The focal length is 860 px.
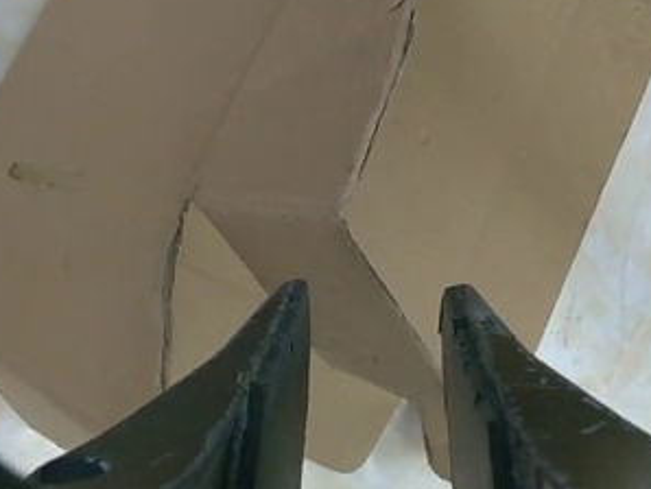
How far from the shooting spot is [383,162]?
428 mm

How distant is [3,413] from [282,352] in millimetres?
291

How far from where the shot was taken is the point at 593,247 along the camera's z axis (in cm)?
47.8

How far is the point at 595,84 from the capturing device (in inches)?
18.42

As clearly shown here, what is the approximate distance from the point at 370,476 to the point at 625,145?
23.7 cm

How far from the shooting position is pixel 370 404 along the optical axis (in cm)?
42.6

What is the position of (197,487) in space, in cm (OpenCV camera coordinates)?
(-1.0, 1.9, 7.0)

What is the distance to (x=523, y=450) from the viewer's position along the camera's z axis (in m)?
0.08

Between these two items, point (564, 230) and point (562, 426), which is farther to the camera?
point (564, 230)

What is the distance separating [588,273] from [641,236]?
1.72 inches

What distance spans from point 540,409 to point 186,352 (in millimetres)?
299

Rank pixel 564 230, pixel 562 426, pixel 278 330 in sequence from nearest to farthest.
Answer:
pixel 562 426, pixel 278 330, pixel 564 230

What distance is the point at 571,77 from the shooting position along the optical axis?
46.2cm

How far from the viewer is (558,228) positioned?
0.47 metres

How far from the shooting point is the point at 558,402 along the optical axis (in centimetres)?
9.3

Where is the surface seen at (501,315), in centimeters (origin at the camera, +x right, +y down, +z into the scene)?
(9.4, 3.8, 45.4)

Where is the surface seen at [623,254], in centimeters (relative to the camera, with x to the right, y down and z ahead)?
(17.3, 0.6, 48.6)

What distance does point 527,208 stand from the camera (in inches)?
18.04

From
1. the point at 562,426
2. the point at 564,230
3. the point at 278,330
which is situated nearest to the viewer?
the point at 562,426

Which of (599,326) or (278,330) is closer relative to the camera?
(278,330)

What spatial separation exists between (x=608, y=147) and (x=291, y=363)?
1.304 ft

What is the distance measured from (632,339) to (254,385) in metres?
0.43
